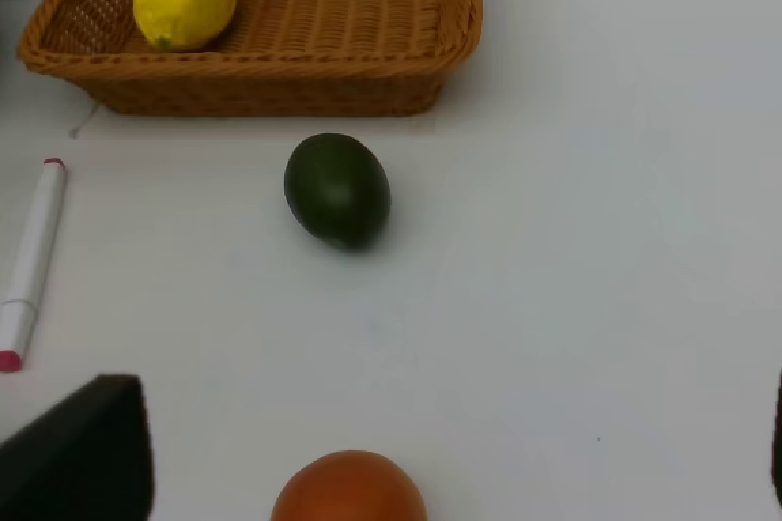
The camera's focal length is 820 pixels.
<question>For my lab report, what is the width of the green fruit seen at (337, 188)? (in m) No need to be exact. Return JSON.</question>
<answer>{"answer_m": 0.07}</answer>
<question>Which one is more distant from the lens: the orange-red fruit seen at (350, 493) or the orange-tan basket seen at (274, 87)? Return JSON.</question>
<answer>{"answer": "orange-tan basket"}</answer>
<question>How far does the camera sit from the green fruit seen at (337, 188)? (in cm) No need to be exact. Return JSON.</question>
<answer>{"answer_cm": 46}</answer>
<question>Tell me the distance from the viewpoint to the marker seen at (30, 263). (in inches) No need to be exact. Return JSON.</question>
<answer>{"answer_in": 19}</answer>
